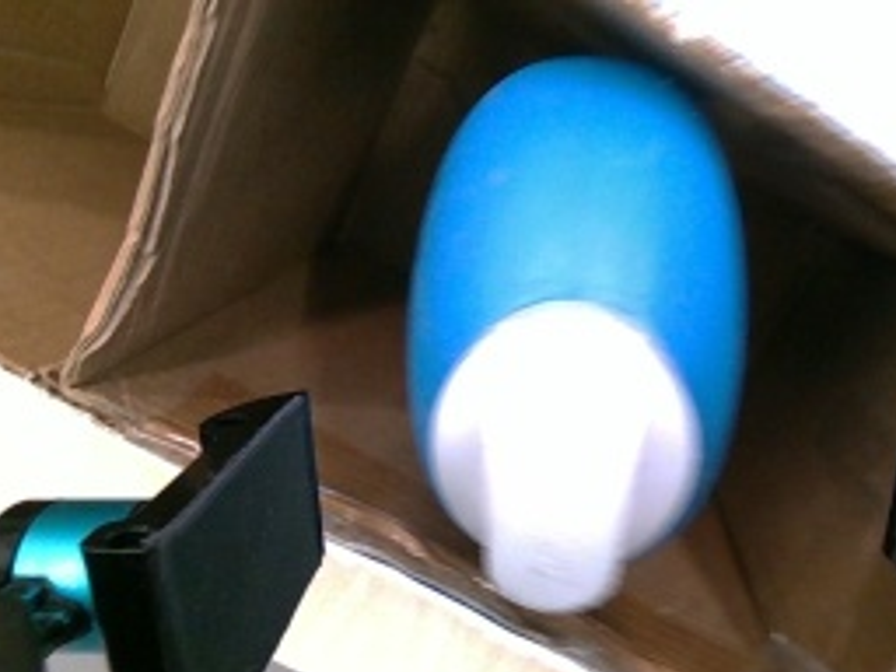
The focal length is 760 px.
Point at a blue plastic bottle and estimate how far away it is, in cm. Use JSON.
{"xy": [579, 292], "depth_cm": 10.1}
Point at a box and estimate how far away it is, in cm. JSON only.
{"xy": [113, 183], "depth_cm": 21.4}
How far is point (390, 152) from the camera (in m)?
0.265
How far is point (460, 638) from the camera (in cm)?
35.9
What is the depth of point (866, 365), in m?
0.199
